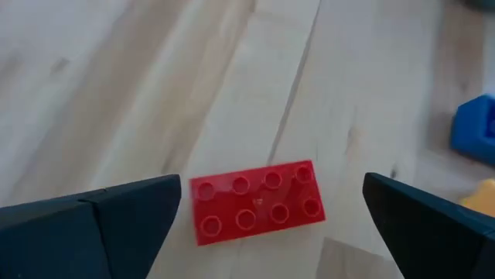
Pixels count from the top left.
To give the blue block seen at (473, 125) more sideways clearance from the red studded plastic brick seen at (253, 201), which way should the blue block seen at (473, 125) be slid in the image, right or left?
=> Right
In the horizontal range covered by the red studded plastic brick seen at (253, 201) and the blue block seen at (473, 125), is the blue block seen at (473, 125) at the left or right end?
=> Right
